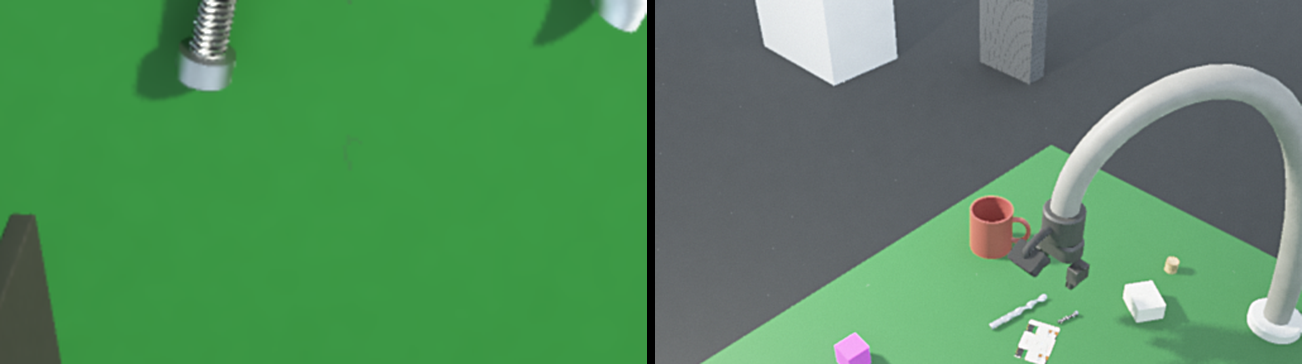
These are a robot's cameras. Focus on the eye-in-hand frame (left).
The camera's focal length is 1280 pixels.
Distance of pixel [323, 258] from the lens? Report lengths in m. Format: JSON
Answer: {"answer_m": 0.234}
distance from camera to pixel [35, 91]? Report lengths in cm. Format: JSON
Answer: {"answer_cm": 21.5}
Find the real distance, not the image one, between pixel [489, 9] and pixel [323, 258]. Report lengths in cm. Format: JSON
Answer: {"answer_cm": 5.8}
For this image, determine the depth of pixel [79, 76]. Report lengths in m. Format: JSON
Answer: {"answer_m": 0.213}
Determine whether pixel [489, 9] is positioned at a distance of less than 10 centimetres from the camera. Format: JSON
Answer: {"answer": false}
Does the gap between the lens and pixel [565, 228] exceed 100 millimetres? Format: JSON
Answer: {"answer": true}
